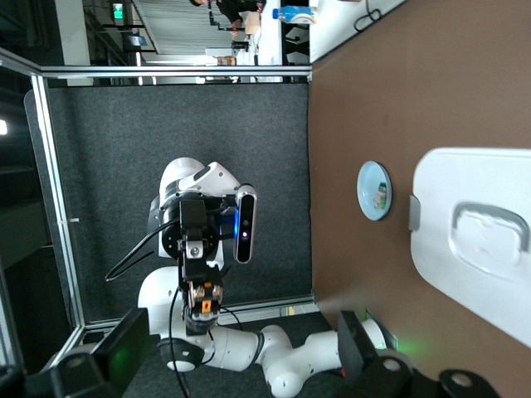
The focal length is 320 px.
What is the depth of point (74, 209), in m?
1.52
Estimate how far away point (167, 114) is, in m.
1.51
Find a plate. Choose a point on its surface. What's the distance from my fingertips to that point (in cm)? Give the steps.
Where the fingertips would meet: at (246, 317), depth ≈ 16.4 cm
Plate: at (375, 190), depth ≈ 99.2 cm
Forward = object depth - fingertip depth = 99.2 - 16.4 = 82.8 cm
Right of the fingertips ≈ 34.4 cm
Down from the fingertips ≈ -9.1 cm
Straight-line distance = sqrt(forward^2 + right^2 + down^2) = sqrt(82.8^2 + 34.4^2 + (-9.1)^2) = 90.1 cm
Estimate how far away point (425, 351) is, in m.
0.83
